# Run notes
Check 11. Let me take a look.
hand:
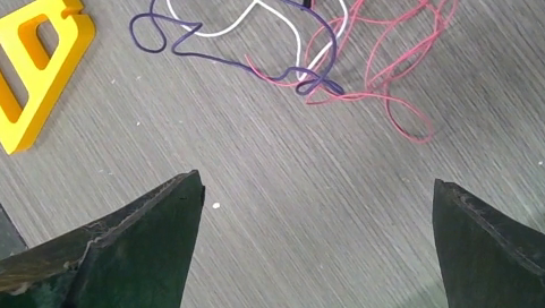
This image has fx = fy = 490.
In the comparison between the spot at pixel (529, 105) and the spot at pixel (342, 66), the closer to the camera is the spot at pixel (529, 105).
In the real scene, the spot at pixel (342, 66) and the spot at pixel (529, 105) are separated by 103 millimetres, point to point.
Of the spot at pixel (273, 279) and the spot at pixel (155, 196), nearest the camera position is the spot at pixel (155, 196).
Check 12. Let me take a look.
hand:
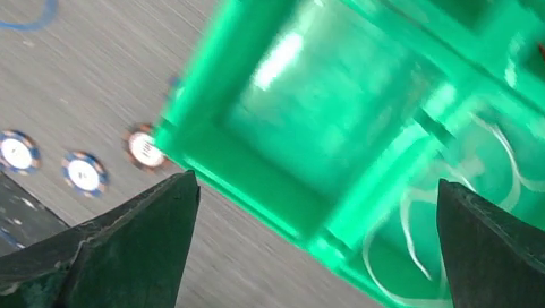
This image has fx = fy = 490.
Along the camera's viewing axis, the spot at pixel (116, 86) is 383 millimetres out.
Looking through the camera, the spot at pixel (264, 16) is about 283 millimetres away.
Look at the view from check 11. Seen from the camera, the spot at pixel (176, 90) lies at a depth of 335 millimetres.
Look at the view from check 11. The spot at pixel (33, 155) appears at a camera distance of 412 millimetres.
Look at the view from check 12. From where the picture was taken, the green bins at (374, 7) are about 218 millimetres away.
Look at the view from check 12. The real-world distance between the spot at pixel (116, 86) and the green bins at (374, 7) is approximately 233 millimetres.
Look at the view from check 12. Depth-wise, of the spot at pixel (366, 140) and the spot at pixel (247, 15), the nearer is the spot at pixel (247, 15).
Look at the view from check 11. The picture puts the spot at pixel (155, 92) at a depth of 343 millimetres.
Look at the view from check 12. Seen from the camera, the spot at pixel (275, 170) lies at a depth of 360 millimetres.
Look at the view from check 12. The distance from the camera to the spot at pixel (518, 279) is 84 millimetres.
